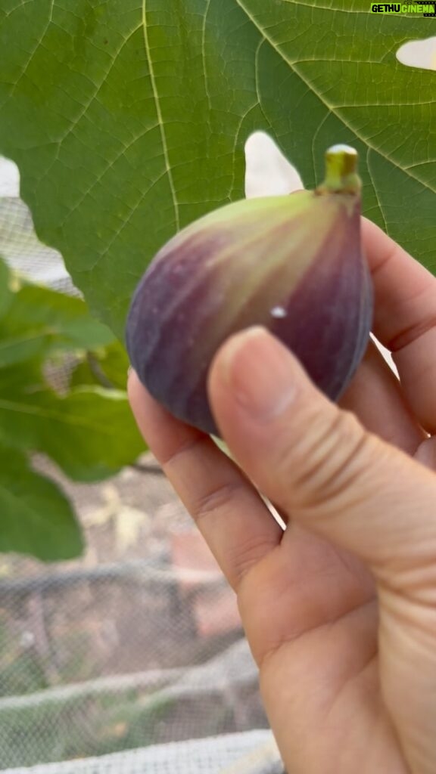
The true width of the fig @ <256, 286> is 5.3 cm.
